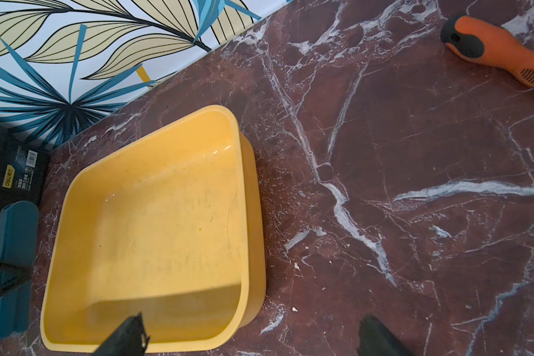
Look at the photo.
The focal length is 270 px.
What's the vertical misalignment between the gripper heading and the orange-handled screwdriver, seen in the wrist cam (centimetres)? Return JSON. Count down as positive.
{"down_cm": -8.3}
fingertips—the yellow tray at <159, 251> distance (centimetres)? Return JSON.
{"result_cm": 33.3}
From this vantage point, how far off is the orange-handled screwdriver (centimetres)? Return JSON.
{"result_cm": 23.8}
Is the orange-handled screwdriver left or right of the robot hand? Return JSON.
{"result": "right"}
